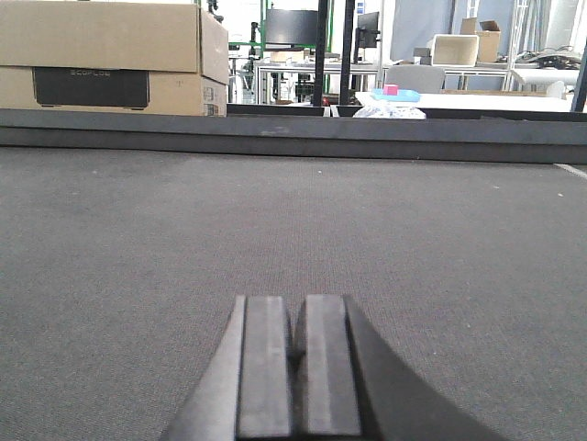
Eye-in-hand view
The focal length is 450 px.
(1) Which lies at the greater depth: pixel (425, 184) or pixel (438, 285)?
A: pixel (438, 285)
B: pixel (425, 184)
Solution: B
(2) Pixel (357, 234) vs pixel (41, 165): is the first one farther from the camera?
A: No
B: Yes
Solution: A
(3) For this image, is pixel (182, 375) less than 20 cm away from the camera?
A: Yes
B: No
Solution: B
(4) Looking at this photo, what's the depth of pixel (196, 151)?
A: 15.3 cm
B: 93.7 cm
C: 51.3 cm
D: 28.0 cm
Solution: B
(5) Guess how far pixel (292, 344) is from the lens.
A: 5.3 cm
B: 30.9 cm
C: 9.5 cm
D: 17.1 cm
Solution: C
